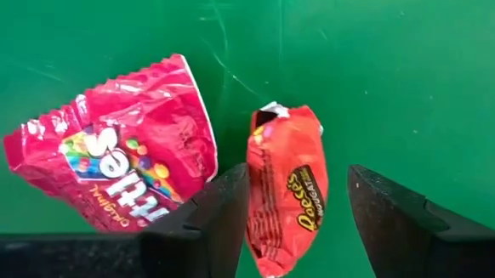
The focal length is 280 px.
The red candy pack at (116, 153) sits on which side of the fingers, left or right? left
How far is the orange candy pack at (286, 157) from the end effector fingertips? 1.6 centimeters
